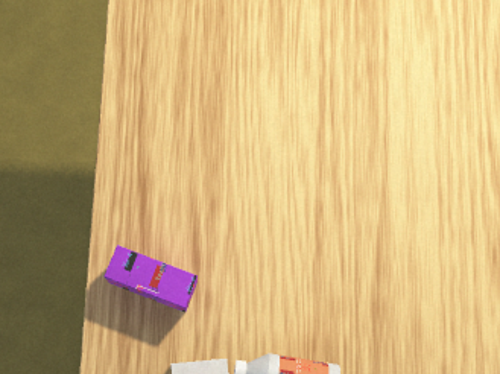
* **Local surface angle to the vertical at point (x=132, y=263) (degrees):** 90 deg
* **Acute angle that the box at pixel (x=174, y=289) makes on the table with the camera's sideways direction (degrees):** 20 deg
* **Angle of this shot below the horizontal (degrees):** 73 deg
